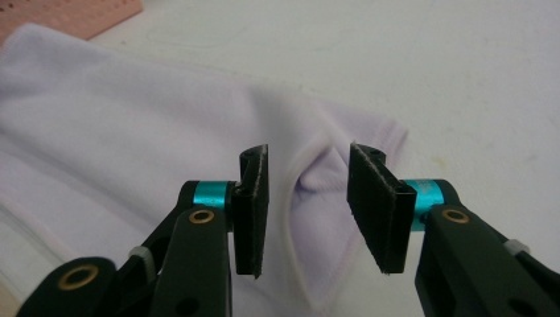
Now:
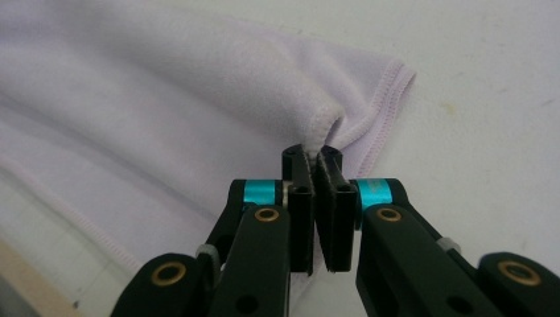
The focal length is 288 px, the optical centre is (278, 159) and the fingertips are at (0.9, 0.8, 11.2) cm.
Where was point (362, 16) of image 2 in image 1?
[357, 73]
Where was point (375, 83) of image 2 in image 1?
[370, 141]
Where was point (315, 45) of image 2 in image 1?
[314, 102]
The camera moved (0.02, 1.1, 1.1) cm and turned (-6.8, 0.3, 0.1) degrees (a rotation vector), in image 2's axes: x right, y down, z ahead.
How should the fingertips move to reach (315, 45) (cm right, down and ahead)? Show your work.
Same point in image 1: (314, 102)
Lens distortion: small
Corrected for the turn = (314, 102) rotated by (6.8, -0.3, -0.1) degrees = (313, 65)
Shift in y = 65 - 45 = 20 px
Pixels from centre = 65 - 159 = -94 px
Depth = (focal length * move down - pixels from centre * move ahead) / shift = (288 * 1.1 - (-94) * 1.1) / 20 = (316.8 - (-103.4)) / 20 = 420.2 / 20 = 21.0 cm
Right of the camera = (x - centre x) * depth / focal length = (315 - 278) * 21.0 / 288 = 2.7 cm
Down from the camera = (y - centre y) * depth / focal length = (45 - 159) * 21.0 / 288 = -8.3 cm
Offset = (right, down, depth) - fingertips = (2.7, -8.3, 21.0) - (0.9, 0.8, 11.2) = (1.8, -9.1, 9.8) cm
If I closed now, would that point be between the fingertips? no
